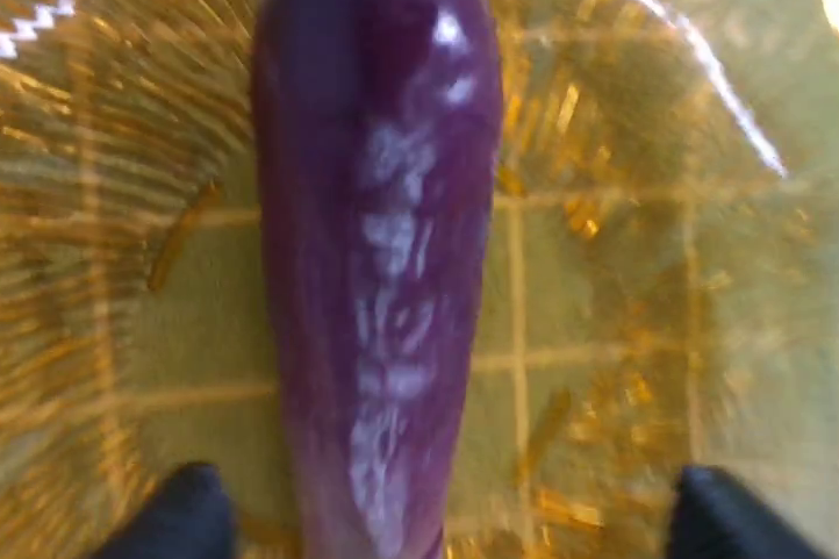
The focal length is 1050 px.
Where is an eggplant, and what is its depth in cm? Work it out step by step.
Location: (374, 92)
Endpoints: (268, 299), (480, 285)
Size in the image = sqrt((480 - 268)**2 + (299 - 285)**2) = 212 px
Real size ~ 4.1 cm
Distance = focal length * real size / size in the image = 1050 * 4.1 / 212 = 20.3 cm
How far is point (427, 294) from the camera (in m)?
0.19
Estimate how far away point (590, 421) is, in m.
0.26
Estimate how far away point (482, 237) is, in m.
0.20
